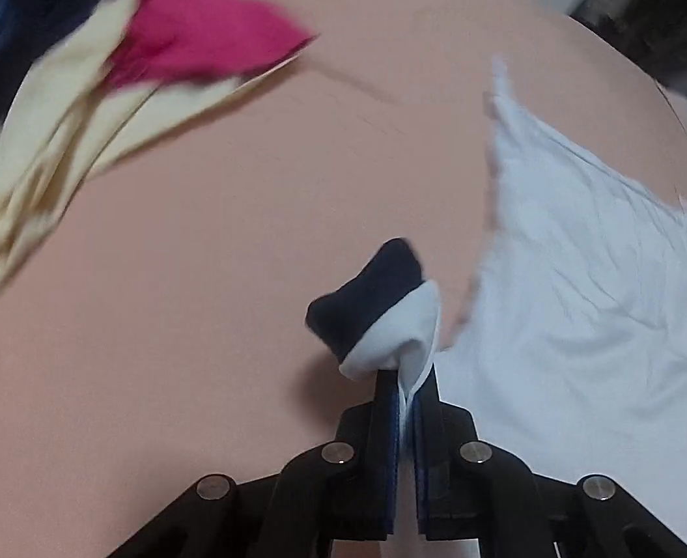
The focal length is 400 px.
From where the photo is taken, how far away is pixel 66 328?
6.41 inches

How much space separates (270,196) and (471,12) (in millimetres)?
537

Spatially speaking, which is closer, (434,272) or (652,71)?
(434,272)

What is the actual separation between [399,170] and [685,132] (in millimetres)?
980

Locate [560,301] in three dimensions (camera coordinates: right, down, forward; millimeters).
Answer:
(157, 18, 262)

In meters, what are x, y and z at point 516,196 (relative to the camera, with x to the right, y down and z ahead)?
(0.142, -0.069, 0.306)

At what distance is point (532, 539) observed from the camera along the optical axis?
0.05 meters

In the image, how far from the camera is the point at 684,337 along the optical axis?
0.29 metres

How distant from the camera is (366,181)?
0.26 meters

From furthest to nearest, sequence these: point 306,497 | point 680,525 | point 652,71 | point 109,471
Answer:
point 652,71 > point 680,525 > point 109,471 > point 306,497

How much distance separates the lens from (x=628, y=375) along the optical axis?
0.25 metres

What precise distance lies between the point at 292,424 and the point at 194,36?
10.21 inches

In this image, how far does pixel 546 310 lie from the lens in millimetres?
253

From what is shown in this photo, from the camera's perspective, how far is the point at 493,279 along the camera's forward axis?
0.25 meters

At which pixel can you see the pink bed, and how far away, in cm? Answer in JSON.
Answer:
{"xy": [200, 240], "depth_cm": 20.8}

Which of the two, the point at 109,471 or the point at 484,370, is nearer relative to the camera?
the point at 109,471

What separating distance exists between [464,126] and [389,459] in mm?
325

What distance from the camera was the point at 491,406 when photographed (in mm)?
203

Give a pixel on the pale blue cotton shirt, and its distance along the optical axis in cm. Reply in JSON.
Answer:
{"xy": [597, 330], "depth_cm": 26.0}
